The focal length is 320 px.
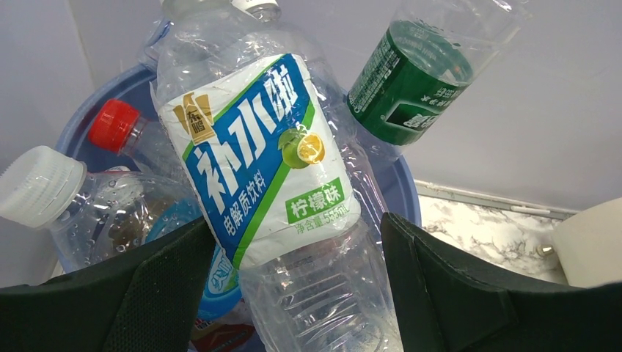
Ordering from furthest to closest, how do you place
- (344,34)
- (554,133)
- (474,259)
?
(554,133)
(344,34)
(474,259)

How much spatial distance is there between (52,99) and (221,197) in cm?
37.1

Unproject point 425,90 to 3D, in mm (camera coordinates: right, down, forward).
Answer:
(66, -53, 186)

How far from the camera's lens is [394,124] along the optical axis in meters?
0.207

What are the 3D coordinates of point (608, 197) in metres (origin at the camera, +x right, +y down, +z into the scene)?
(0.697, 0.042, 0.745)

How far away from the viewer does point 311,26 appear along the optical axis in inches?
14.99

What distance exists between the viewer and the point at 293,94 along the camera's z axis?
0.111 m

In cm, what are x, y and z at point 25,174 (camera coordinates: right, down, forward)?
(-11.1, -0.2, 12.1)

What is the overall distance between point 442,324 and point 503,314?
0.029 m

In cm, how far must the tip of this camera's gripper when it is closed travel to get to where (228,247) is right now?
4.1

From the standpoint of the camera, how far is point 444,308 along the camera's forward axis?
0.268 ft

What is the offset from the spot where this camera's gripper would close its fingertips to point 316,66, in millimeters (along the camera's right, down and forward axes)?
(9, -86, 40)

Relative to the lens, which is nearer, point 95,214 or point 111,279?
point 111,279

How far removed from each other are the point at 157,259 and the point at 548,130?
647 millimetres

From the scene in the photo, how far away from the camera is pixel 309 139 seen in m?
0.111

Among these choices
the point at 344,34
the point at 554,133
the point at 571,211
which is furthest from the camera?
the point at 571,211

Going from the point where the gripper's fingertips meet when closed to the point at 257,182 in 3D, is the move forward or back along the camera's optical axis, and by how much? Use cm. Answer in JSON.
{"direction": "back", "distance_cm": 3.7}

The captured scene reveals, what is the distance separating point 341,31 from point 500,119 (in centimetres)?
31.6

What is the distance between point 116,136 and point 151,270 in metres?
0.137

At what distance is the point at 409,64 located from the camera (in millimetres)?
180

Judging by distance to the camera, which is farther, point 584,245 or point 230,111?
point 584,245

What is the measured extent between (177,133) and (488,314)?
0.108 m

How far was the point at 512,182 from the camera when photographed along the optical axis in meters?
0.687

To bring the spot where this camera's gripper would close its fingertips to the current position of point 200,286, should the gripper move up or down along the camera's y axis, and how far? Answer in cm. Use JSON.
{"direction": "down", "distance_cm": 2.4}

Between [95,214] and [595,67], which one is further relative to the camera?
[595,67]

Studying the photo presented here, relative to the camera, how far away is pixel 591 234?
56.5 cm

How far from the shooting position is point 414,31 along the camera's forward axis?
0.579 feet
